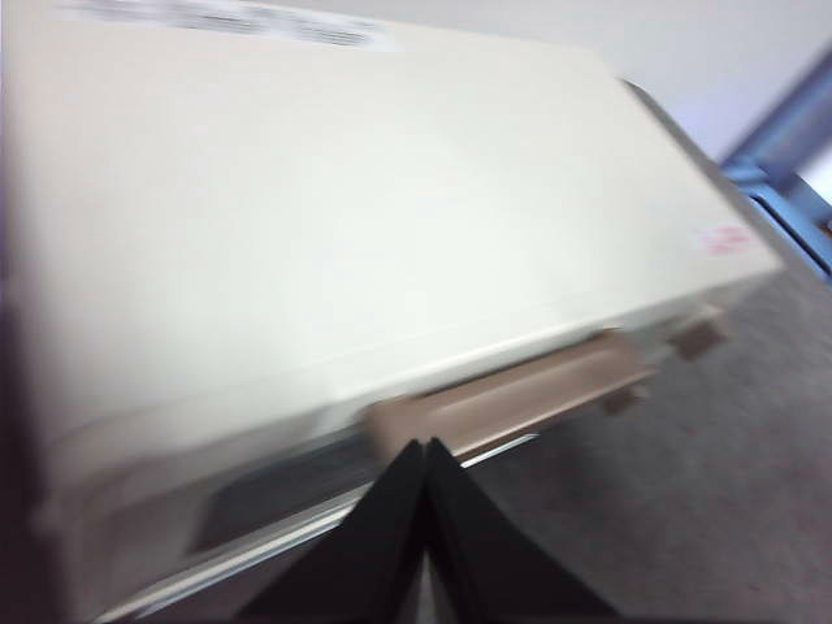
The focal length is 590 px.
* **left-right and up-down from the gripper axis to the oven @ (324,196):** Left by 1.5 inches, up by 1.4 inches.
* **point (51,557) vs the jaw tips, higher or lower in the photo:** Lower.
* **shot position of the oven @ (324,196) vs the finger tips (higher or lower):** Higher.
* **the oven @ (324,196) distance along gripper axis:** 4.6 inches.
